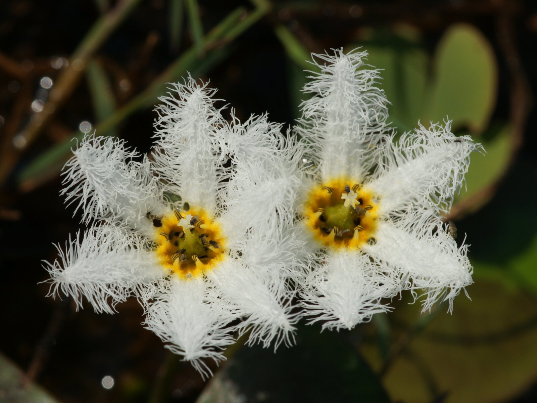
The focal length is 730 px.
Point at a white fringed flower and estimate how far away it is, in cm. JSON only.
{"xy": [192, 232], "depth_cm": 4.0}
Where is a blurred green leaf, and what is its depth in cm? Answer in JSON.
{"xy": [152, 92], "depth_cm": 4.9}
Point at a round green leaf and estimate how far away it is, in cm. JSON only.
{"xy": [463, 79], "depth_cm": 5.2}
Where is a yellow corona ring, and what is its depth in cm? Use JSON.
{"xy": [341, 214], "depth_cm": 4.1}
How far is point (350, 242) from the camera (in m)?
0.041
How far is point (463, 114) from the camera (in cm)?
5.1
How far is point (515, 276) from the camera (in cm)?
5.1
